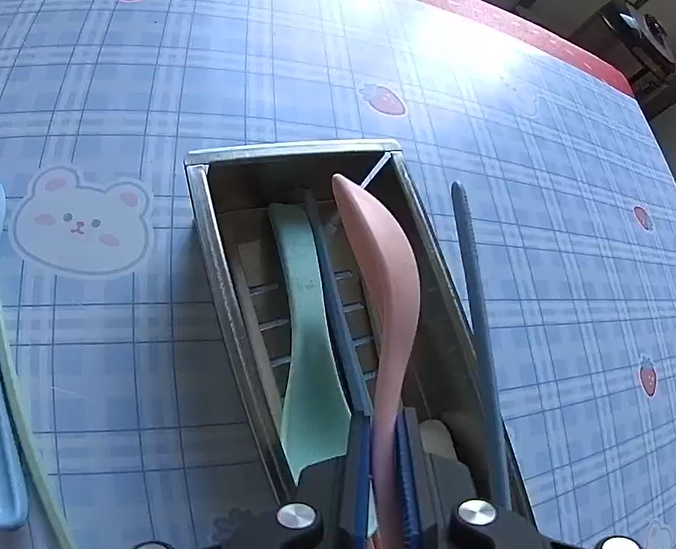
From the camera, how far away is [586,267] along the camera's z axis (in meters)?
0.298

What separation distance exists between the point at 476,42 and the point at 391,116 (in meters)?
0.156

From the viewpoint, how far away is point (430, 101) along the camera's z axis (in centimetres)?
29.6

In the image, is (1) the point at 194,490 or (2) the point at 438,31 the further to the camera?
(2) the point at 438,31

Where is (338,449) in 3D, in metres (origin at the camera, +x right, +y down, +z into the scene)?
(0.000, 0.067, 0.171)

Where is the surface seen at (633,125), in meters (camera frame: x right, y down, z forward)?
(0.332, -0.180, 0.436)

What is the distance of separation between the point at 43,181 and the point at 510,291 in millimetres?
255

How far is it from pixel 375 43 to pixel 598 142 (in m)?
0.233

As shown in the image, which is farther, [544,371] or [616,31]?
[616,31]

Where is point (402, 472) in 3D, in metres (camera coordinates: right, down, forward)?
(0.013, 0.042, 0.091)

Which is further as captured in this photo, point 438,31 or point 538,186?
point 438,31

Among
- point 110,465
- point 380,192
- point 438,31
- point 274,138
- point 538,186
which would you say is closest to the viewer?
point 110,465

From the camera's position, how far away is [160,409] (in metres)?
0.167

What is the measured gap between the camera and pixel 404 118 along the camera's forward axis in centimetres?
27.8

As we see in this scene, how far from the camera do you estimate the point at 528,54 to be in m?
0.387

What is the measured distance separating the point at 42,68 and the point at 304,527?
0.255m

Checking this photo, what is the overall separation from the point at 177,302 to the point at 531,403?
19.0 centimetres

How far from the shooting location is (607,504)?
230mm

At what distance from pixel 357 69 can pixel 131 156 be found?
0.155 m

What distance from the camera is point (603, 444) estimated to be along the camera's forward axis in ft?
0.805

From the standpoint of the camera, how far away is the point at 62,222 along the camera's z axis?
7.01 inches

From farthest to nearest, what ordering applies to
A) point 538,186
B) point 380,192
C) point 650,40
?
point 650,40 > point 538,186 > point 380,192

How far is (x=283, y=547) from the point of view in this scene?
67 millimetres
